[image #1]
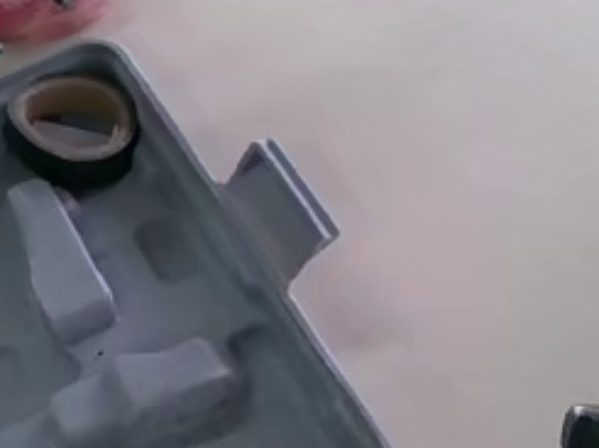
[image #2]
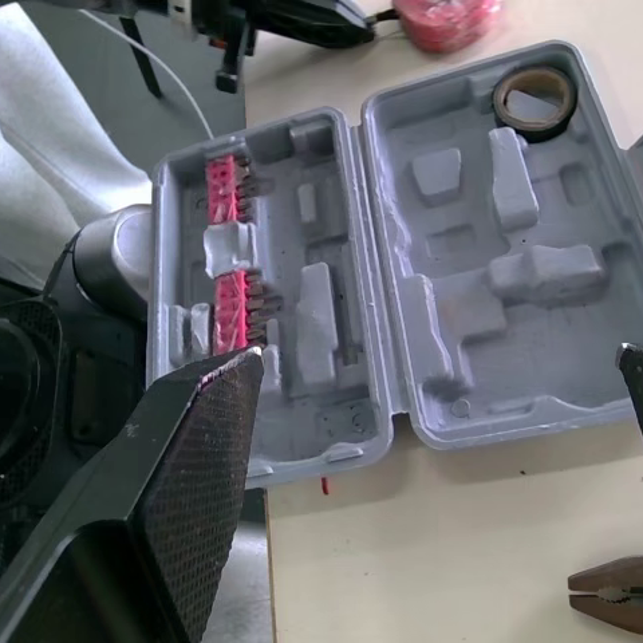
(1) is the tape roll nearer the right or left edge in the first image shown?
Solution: left
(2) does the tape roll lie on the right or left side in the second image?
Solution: right
